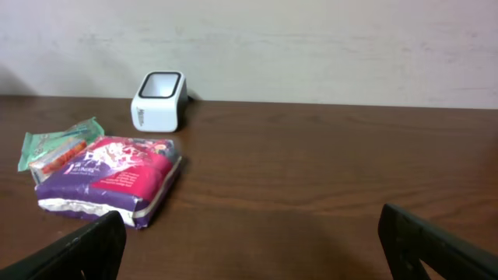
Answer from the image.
### How far laterally do the gripper fingers have to travel to be aligned with the green packet near x=40, y=143?
(A) right by 32.8 cm
(B) left by 32.8 cm
(B)

### Estimate depth: the green packet near x=40, y=143.
(A) 56.2 cm
(B) 39.5 cm
(C) 27.8 cm
(D) 79.8 cm
(B)

### Is the red-and-purple package near x=118, y=176 located at the right of the gripper, in this picture?
(A) No
(B) Yes
(A)

### Advance the TCP 7 cm along its approach direction: would it remain short of the red-and-purple package near x=118, y=176?
(A) No
(B) Yes
(B)

